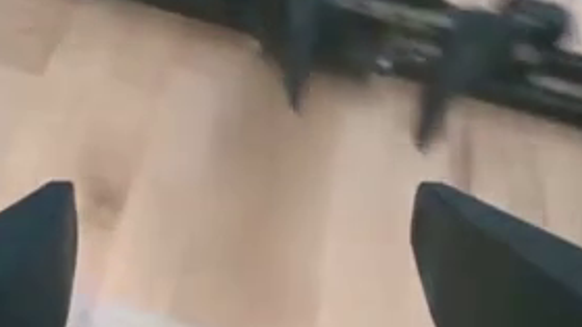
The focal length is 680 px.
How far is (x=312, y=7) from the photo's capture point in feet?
1.17

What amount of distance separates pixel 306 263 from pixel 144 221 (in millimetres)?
116

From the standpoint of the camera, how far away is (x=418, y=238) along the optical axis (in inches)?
4.35

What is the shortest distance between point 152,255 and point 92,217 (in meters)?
0.05

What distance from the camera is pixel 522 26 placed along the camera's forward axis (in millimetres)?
358

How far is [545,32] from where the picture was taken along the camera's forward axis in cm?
37.7

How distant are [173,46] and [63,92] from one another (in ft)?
0.34

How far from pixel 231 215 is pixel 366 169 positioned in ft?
0.39

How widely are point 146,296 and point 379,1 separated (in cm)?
23.1

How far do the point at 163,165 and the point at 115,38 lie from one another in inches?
5.10

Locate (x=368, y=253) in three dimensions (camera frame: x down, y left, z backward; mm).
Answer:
(63, -53, -499)

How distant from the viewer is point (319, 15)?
14.21 inches

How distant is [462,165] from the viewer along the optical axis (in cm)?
57.1

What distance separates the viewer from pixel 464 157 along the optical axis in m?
0.58

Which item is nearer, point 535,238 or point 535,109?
point 535,238

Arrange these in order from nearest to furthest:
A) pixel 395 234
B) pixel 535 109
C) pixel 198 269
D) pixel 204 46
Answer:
pixel 198 269 < pixel 395 234 < pixel 204 46 < pixel 535 109

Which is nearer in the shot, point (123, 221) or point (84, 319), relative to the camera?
point (84, 319)

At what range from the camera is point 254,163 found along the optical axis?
1.683 feet

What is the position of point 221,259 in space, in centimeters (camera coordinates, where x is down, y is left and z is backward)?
(6.5, 4.9, -46.1)

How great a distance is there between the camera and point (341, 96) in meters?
0.58

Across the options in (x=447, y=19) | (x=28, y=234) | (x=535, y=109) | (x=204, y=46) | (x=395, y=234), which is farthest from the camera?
(x=535, y=109)

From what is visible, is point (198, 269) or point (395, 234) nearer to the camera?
point (198, 269)

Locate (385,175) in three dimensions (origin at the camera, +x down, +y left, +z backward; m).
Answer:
(0.009, -0.070, -0.542)
